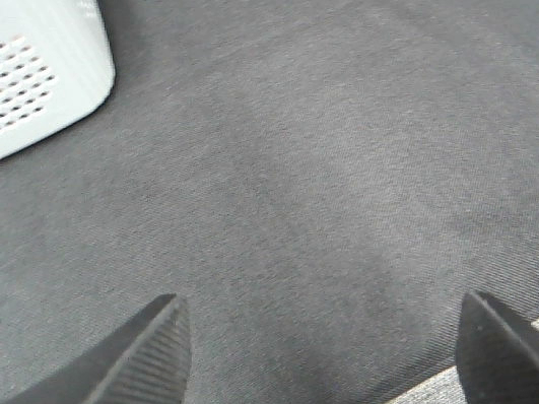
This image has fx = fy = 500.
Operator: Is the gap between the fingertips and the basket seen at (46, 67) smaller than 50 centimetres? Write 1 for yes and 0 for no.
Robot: 1
